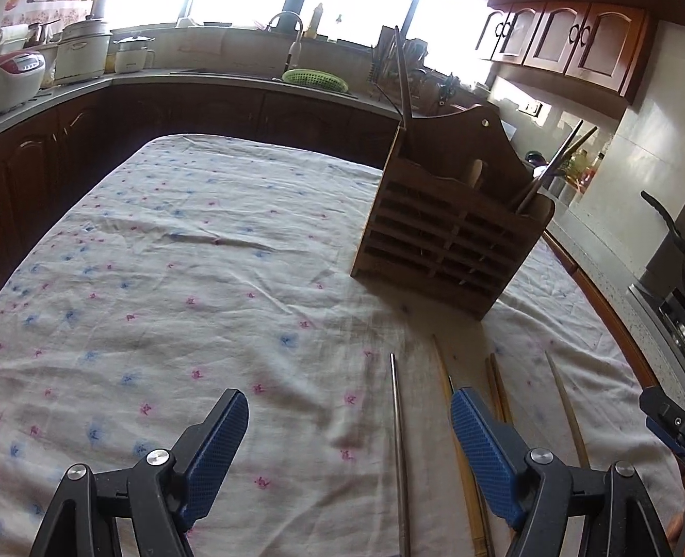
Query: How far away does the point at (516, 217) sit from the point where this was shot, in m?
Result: 0.254m or so.
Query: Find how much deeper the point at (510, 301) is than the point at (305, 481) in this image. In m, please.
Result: Depth difference is 0.217m.
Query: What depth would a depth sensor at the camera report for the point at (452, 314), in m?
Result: Estimated at 0.318m.
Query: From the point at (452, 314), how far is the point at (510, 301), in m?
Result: Roughly 0.114m in a straight line.
